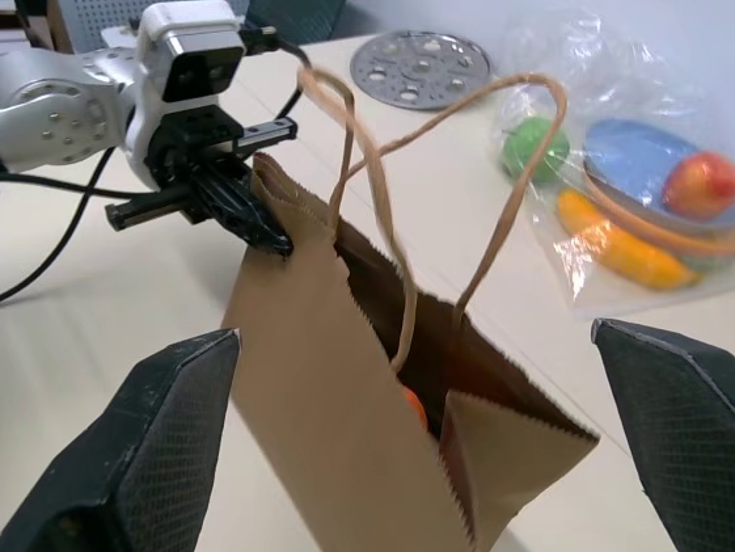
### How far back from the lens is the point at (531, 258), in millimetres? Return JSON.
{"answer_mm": 507}

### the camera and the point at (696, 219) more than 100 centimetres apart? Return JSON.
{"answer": false}

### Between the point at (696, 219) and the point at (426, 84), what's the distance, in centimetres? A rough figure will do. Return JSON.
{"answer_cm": 40}

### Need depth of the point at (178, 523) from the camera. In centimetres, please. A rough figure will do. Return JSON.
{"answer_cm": 7}

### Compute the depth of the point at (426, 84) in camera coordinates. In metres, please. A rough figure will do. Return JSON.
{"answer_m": 0.75}

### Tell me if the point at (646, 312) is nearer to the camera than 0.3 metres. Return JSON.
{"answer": false}

